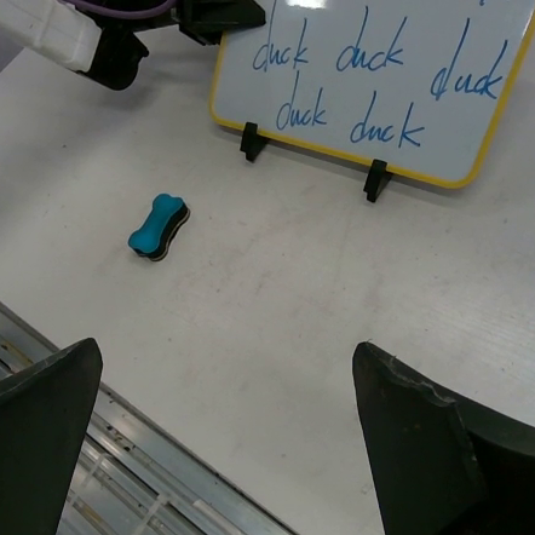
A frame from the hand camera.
The blue eraser sits 361 millimeters from the gripper's fingertips.
The approach-axis offset between the TCP and the board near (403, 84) is 332 millimeters.
The off-center distance of the board from the gripper centerline is 145 millimeters right.
The left/right displacement of the blue writing near (351, 57) relative to the tool tip is 103 millimeters right.
